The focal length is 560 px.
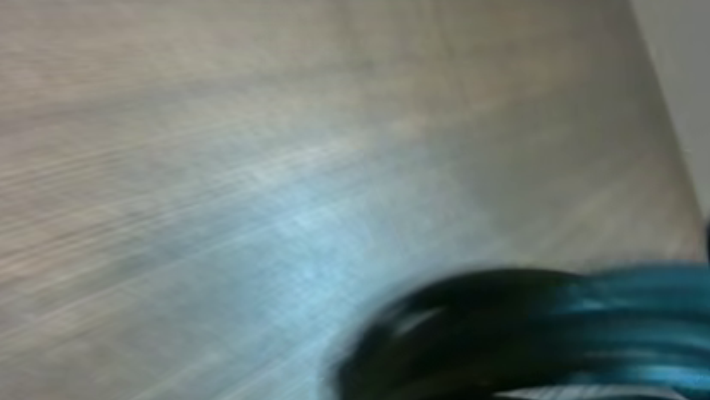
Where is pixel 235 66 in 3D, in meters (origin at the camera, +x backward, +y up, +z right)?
(-0.292, 0.068, -0.061)

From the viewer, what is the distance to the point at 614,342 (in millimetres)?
85

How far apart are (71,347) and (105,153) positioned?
0.263ft

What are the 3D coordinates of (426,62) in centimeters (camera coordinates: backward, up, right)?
(-40.5, 9.7, 5.1)

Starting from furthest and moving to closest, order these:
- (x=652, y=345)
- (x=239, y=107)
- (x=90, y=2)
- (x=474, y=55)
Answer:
1. (x=474, y=55)
2. (x=239, y=107)
3. (x=90, y=2)
4. (x=652, y=345)

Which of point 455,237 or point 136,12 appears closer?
point 136,12

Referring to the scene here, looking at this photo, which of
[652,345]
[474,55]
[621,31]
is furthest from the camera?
[621,31]

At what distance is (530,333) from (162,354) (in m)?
0.183

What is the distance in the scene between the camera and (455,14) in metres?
0.446

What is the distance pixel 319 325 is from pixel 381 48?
0.190 meters

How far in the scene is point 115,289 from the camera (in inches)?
8.82

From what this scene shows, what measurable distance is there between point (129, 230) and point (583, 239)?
16.09 inches

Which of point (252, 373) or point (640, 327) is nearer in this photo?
point (640, 327)

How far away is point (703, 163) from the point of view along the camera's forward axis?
0.755 metres

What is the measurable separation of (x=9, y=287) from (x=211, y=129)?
11.3cm

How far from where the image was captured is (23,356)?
0.196 m

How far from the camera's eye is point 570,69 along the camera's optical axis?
0.572m

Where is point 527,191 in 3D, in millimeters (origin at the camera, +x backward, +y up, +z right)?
(-458, 7, 142)

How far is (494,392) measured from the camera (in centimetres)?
8.4

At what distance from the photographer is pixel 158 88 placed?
0.853 feet

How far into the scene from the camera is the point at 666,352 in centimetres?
8.3

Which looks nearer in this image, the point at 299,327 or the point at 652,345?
the point at 652,345

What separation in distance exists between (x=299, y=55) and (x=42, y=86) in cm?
14.0
